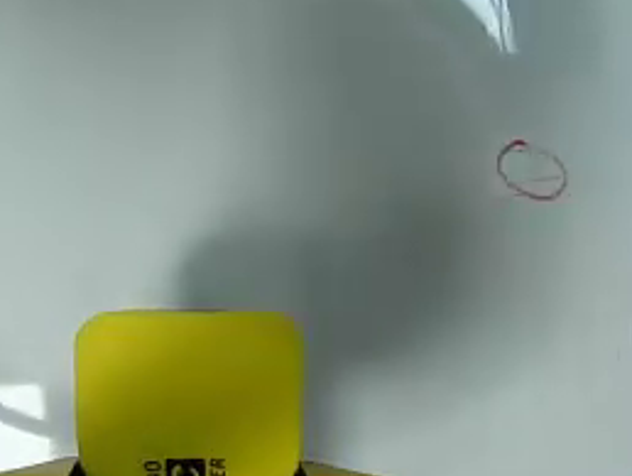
Does the camera see point 559,327 from a shorter distance than point 148,244?

No.

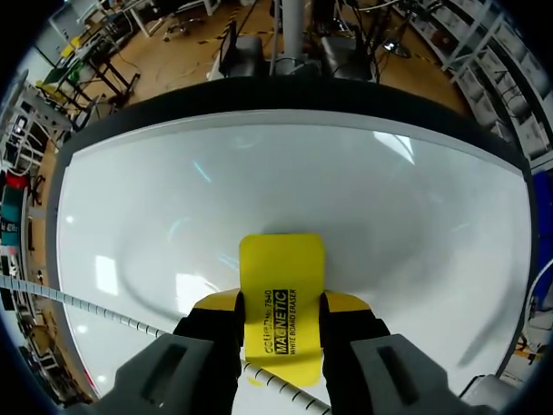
Does the camera see point 172,78 from a shorter distance than point 161,311?

No.

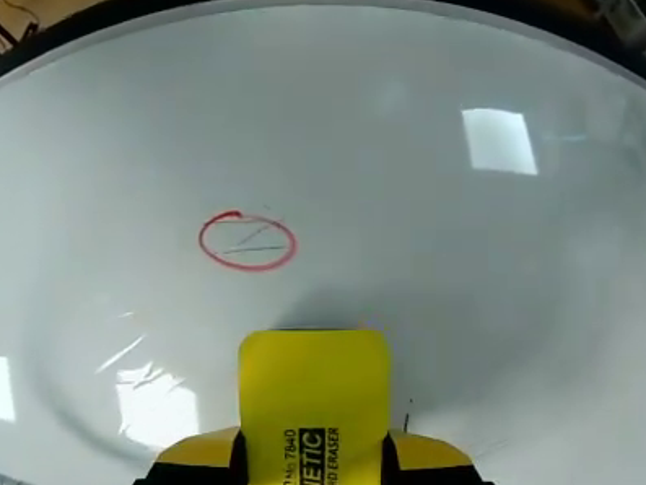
Does the camera see point 309,352 from a shorter distance than point 560,197?

Yes.

